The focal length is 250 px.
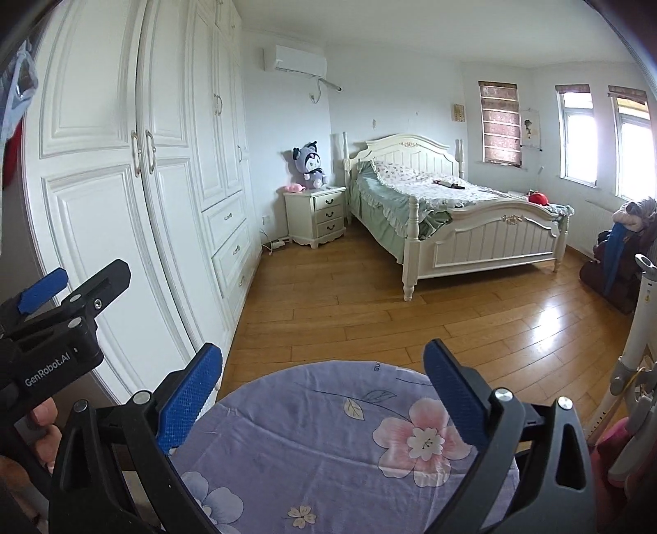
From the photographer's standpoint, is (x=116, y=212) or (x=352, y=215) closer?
(x=116, y=212)

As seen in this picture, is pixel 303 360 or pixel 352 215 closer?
pixel 303 360

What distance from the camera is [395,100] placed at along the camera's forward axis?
2.783 meters

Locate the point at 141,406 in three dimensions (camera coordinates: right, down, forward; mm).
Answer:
(-61, 45, 60)

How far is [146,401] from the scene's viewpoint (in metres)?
0.064

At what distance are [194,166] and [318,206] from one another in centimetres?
171.4

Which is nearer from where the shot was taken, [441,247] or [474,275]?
[441,247]

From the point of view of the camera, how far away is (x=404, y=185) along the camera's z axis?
245.4 centimetres

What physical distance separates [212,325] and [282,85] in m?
2.636

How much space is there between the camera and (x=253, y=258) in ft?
6.961

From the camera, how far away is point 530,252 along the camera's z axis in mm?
1638

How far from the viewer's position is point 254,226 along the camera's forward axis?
7.371 ft

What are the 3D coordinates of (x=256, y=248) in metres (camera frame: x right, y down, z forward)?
(-0.599, -0.233, 2.278)

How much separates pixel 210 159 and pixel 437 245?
1.456m

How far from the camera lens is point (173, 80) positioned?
63.0 centimetres

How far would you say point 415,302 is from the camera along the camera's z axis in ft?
5.304

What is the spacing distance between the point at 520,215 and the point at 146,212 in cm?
225.4

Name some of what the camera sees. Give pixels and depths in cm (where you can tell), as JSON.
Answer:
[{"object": "white stand", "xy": [645, 312]}, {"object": "bed", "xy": [426, 190]}, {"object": "plush toy", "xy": [310, 164], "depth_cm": 262.9}]
